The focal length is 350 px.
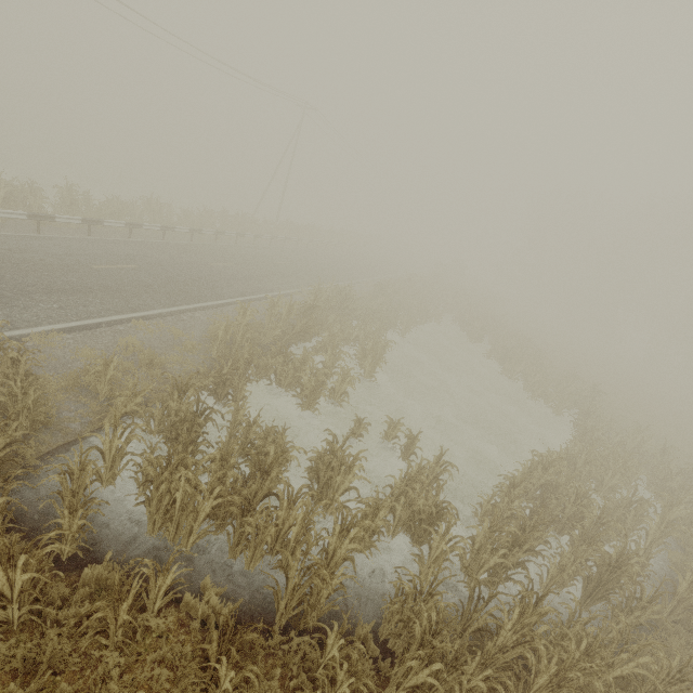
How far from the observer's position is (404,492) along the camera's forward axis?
823 cm

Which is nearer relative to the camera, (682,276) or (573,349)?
(573,349)

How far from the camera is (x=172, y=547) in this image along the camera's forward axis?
606 cm

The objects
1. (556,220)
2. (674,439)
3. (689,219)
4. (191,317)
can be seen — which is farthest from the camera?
(556,220)

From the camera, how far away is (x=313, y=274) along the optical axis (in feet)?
81.1

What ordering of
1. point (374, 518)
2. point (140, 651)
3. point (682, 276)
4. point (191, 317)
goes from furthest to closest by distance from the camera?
point (682, 276), point (191, 317), point (374, 518), point (140, 651)

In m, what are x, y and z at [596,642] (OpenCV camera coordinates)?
(3.88, 4.61, 5.39)

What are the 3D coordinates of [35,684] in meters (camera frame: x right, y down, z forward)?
(-3.54, 3.85, 3.95)

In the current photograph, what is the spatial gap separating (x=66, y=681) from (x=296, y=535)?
3220 mm

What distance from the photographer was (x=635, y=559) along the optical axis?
322 inches

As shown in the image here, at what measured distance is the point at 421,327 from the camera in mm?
24781

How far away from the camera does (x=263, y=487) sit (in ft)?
21.4

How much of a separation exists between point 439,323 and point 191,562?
2381cm

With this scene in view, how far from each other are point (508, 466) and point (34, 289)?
1706 cm

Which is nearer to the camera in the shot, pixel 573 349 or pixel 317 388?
pixel 317 388

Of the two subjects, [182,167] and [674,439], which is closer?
[674,439]

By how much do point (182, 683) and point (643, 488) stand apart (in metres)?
18.1

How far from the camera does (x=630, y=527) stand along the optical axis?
32.5 feet

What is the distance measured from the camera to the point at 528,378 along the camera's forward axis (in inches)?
789
